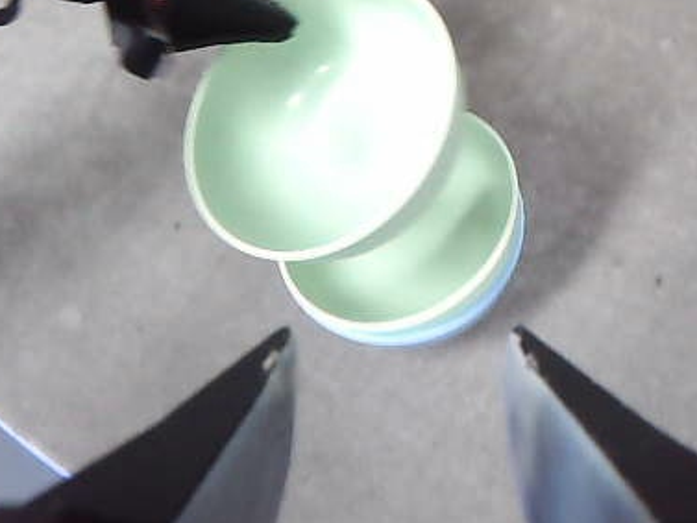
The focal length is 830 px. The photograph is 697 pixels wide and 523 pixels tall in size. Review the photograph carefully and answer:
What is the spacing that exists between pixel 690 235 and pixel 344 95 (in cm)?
20.9

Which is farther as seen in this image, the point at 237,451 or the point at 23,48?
the point at 23,48

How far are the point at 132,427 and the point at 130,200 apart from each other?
0.508ft

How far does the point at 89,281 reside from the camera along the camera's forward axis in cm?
54.8

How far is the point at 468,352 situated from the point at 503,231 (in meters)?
0.080

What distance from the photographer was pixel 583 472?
9.4cm

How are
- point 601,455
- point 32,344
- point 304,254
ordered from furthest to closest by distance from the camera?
point 32,344 > point 304,254 > point 601,455

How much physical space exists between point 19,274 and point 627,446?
1.740 ft

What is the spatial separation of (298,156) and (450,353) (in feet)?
0.464

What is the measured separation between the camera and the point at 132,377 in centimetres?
51.1

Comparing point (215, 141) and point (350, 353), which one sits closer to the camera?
point (215, 141)

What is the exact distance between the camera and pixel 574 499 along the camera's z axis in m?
0.098

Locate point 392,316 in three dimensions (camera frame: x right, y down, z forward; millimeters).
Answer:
(22, 27, 414)

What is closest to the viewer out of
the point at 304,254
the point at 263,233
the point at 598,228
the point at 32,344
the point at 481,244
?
the point at 304,254

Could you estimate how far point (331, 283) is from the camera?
447mm

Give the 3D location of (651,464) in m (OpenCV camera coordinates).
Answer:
(0.032, 0.021, 0.089)

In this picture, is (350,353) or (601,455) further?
(350,353)

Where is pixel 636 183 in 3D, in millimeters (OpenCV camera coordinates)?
(169, -45, 477)

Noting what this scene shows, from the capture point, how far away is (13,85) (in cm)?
64.2

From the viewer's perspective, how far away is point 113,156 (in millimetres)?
589

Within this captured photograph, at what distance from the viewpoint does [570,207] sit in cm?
48.3

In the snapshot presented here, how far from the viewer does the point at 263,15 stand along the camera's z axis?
382mm

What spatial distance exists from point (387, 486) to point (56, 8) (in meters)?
0.465
